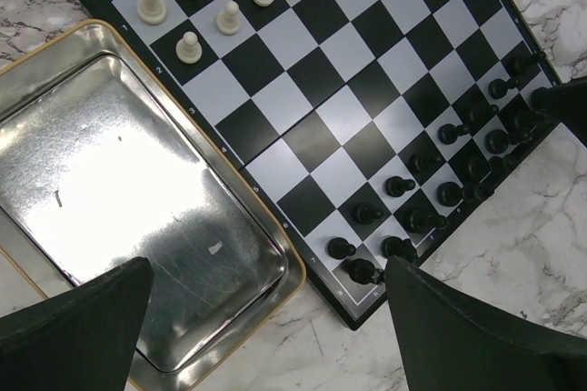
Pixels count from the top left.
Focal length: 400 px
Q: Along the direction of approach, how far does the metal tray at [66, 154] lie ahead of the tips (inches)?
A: ~4.2 in
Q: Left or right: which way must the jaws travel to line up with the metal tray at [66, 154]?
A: left
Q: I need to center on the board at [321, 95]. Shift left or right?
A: right
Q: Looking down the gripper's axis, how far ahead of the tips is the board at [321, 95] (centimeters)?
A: ~16.0 cm
